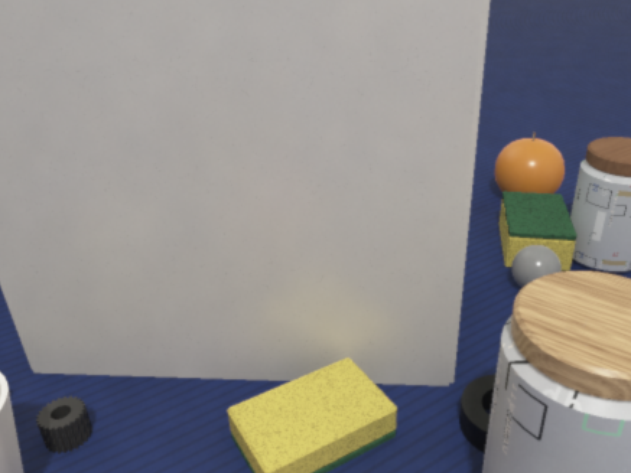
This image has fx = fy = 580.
Next, the distance between the sponge @ (311, 426) and the gear @ (64, 424). Give it in millimetres.
=> 158 mm
Estimate the distance between the camera and the gear @ (64, 424). Give it in millimetres.
=> 382 mm
From the camera, how far is the sponge @ (311, 426)? Give it in millimetres.
=> 361 mm
How far away does the point at (214, 276) sit from the point where this was shot? Give it in millimetres.
=> 399 mm
So how far away from us is the point at (386, 433) in this picture? Give it in millimetres.
=> 376 mm
Which is further off, the point at (319, 381) or the point at (556, 168)?
=> the point at (556, 168)
Let me know the depth of the point at (22, 238). Give it in millimetres.
=> 402 mm
Depth reading at the point at (418, 266)? Give it in millimetres.
=> 376 mm
